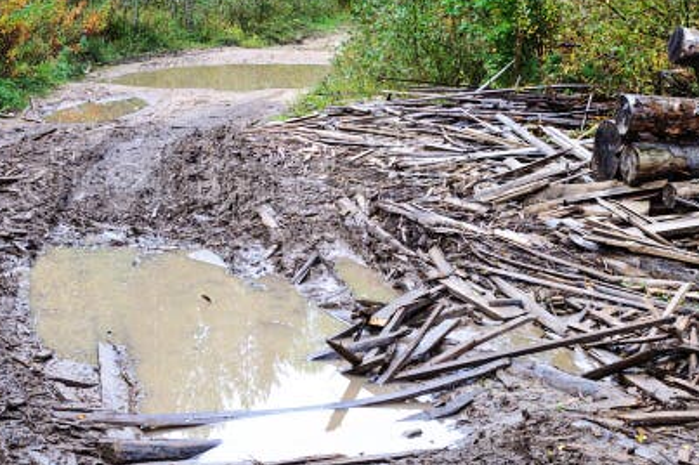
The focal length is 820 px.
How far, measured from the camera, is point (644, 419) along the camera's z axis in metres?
4.92

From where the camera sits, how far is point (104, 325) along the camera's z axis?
6874mm

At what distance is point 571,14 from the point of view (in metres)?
12.2

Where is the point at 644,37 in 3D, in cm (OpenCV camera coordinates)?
(395, -265, 1120)

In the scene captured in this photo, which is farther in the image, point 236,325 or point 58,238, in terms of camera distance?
point 58,238

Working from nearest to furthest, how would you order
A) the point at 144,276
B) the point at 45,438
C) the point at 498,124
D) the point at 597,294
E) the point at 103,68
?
the point at 45,438 < the point at 597,294 < the point at 144,276 < the point at 498,124 < the point at 103,68

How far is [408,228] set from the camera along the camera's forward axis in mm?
8550

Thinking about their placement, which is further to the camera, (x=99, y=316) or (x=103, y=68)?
(x=103, y=68)

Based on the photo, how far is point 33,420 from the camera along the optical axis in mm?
4966

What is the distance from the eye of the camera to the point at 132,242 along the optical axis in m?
9.06

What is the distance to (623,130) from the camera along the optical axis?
820 centimetres

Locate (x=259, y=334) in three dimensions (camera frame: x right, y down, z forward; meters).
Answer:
(-0.77, 0.85, 6.95)

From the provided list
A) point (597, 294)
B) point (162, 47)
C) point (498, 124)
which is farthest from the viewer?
point (162, 47)

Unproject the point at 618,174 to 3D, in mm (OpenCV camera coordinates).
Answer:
(2688, -603, 8464)

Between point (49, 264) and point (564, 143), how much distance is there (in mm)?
6029

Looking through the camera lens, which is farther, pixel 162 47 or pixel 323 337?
pixel 162 47

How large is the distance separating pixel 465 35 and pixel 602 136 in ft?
22.3

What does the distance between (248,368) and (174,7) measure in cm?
2835

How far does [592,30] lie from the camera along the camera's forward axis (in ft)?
38.6

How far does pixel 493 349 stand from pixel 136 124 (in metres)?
10.0

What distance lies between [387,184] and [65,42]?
54.6 ft

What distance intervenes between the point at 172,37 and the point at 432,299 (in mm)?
25043

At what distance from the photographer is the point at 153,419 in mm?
5116
